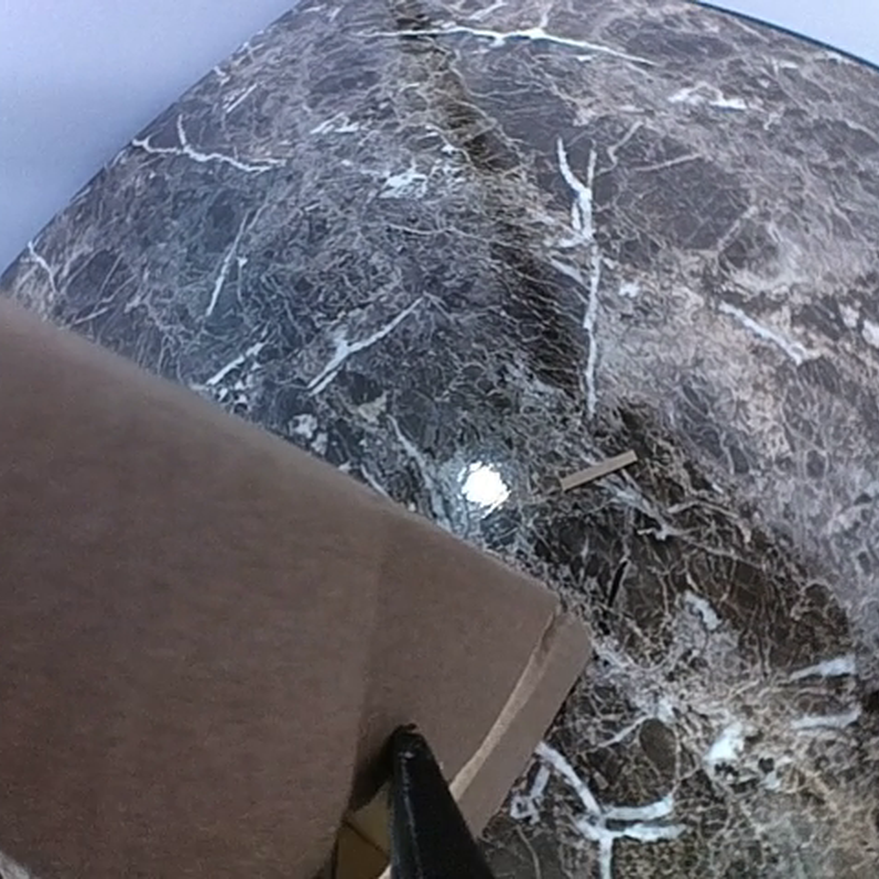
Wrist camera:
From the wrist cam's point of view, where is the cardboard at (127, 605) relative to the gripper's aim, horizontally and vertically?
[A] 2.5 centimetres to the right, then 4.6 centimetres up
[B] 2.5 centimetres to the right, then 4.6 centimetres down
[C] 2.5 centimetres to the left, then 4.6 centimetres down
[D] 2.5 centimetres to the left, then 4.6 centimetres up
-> [D]
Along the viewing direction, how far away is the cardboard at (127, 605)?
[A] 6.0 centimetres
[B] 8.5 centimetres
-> [A]
